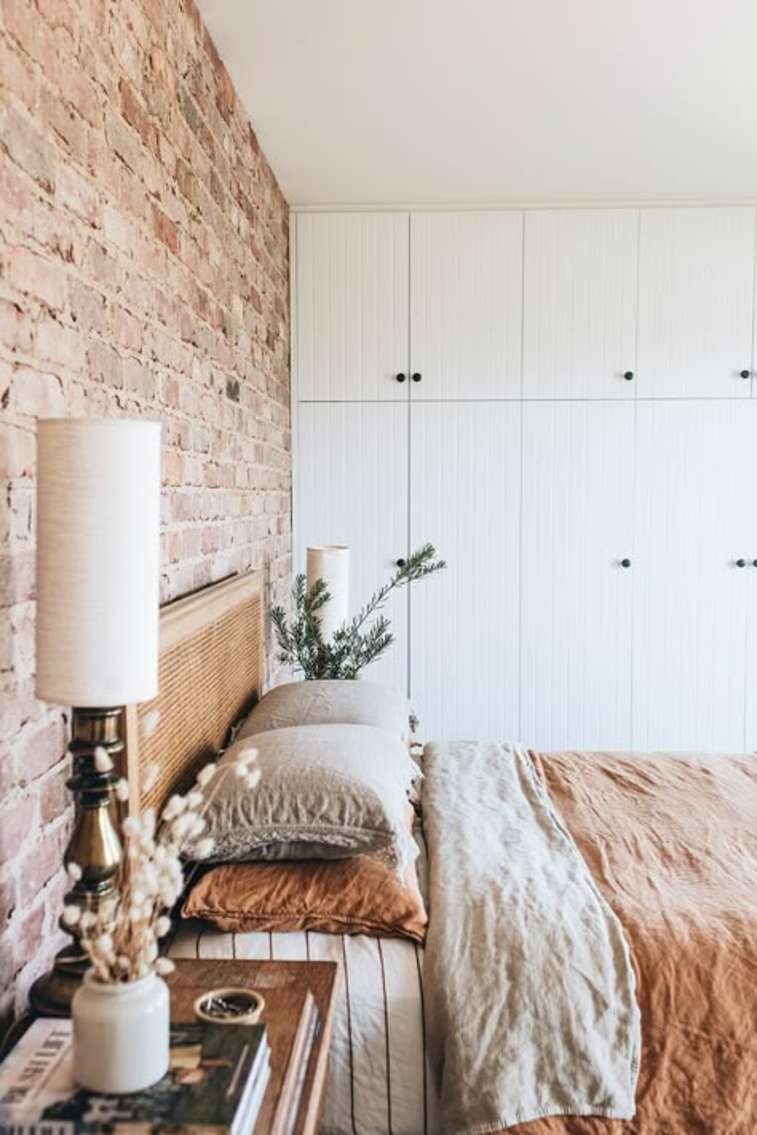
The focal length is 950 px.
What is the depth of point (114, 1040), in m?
1.005
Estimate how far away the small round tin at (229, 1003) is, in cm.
123.2
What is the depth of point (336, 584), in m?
3.168
